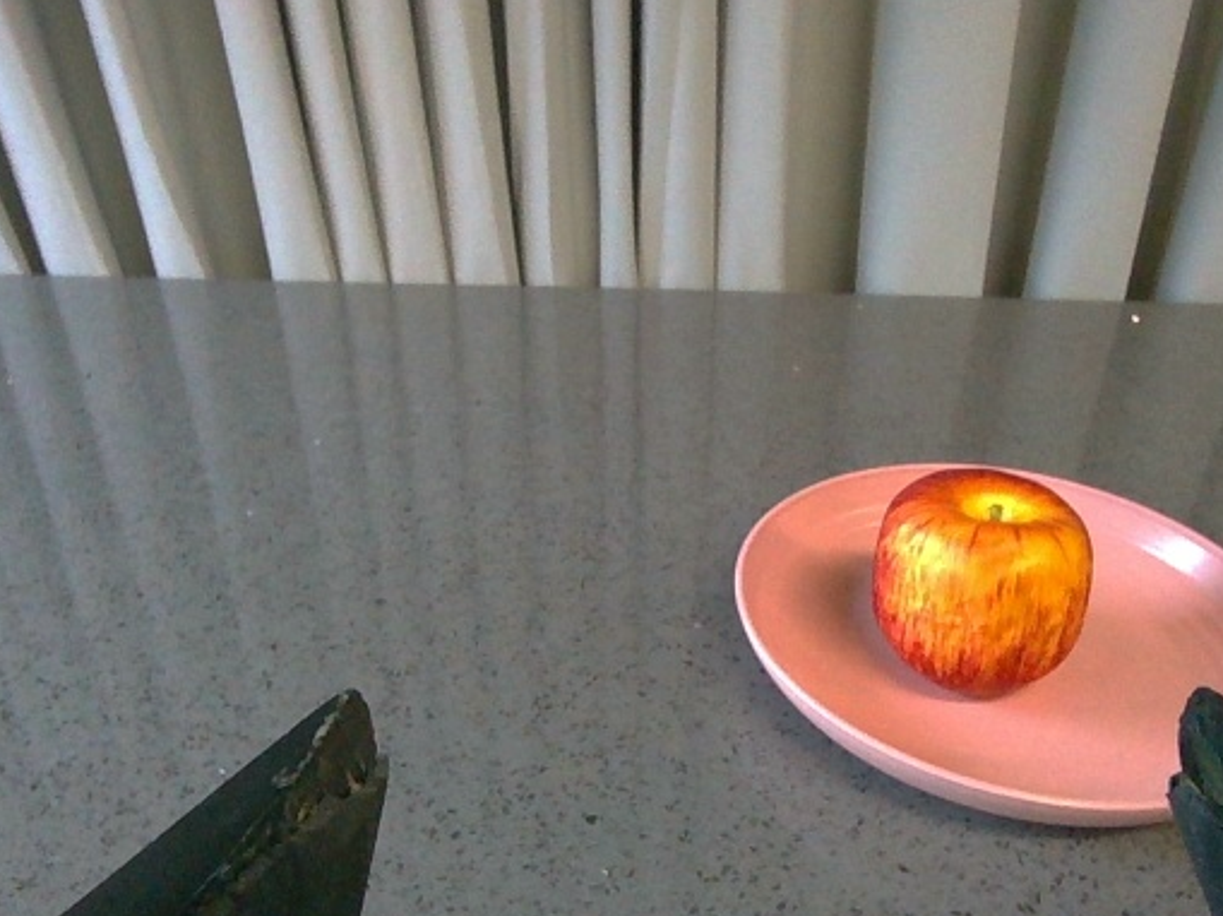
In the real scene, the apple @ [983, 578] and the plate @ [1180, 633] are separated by 0.117 meters, point to point.
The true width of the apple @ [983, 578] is 0.067 meters.
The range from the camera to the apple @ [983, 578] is 0.290 meters.
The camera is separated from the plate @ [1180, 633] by 0.354 meters.
